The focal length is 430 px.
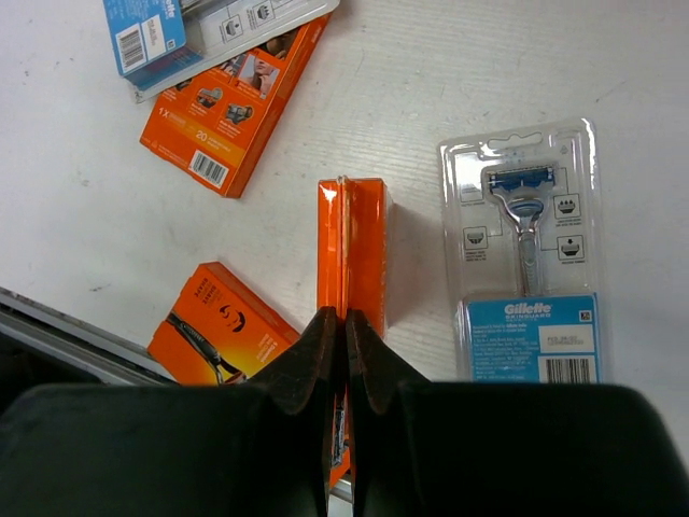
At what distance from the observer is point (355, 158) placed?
0.330m

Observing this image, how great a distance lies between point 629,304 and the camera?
0.278 metres

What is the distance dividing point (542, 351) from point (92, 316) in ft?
1.343

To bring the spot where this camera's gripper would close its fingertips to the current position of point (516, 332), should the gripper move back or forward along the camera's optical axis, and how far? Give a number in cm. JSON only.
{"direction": "forward", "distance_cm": 13.2}

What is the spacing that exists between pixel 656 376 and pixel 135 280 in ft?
1.403

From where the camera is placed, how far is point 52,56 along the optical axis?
419 mm

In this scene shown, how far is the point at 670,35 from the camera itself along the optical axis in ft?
0.866

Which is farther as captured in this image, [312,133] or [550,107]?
[312,133]

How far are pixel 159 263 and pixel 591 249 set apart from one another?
355mm

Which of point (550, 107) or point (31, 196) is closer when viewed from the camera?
point (550, 107)

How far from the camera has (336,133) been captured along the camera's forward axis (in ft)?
1.095

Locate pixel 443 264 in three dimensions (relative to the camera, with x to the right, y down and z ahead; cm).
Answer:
(7.5, 0.6, 31.4)

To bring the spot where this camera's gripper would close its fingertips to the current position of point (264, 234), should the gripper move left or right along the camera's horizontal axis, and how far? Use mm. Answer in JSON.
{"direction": "left", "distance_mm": 63}

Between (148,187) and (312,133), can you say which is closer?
(312,133)

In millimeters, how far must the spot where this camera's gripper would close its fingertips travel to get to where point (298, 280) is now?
204

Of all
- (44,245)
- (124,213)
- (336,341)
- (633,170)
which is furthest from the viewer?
(44,245)

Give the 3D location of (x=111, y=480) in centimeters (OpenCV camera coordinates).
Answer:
(-1.6, 1.6, 2.9)

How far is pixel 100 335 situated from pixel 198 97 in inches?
10.03

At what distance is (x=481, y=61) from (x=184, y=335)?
12.41 inches

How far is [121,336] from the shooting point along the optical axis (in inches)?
16.24

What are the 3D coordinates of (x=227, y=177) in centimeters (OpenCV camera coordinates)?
(-9.1, -6.3, 33.7)

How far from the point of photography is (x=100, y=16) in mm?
398

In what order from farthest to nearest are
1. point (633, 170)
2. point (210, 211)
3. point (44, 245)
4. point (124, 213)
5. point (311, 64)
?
1. point (44, 245)
2. point (124, 213)
3. point (210, 211)
4. point (311, 64)
5. point (633, 170)

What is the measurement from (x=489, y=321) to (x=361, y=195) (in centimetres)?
18.0

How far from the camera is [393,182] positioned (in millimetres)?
322

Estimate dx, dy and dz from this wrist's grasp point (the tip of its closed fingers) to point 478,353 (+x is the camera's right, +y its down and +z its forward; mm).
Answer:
(96, 47, 139)

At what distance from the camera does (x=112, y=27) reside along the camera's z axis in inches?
13.41
